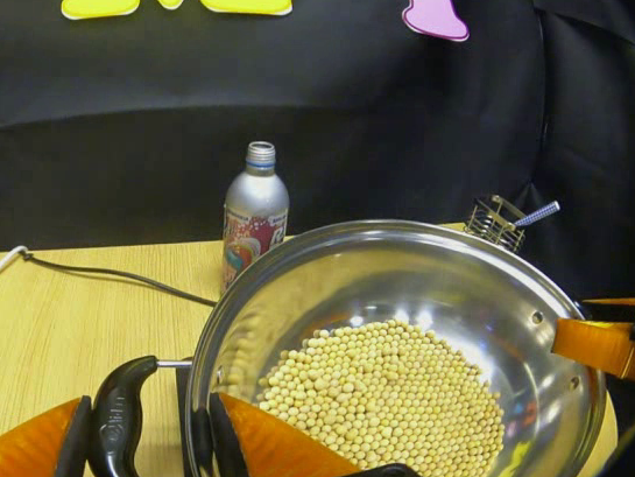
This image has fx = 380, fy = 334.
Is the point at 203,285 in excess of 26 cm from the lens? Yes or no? yes
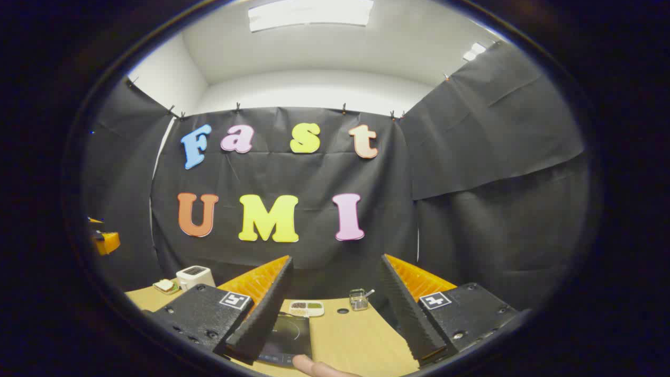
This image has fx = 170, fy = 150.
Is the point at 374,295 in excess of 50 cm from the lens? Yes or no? yes
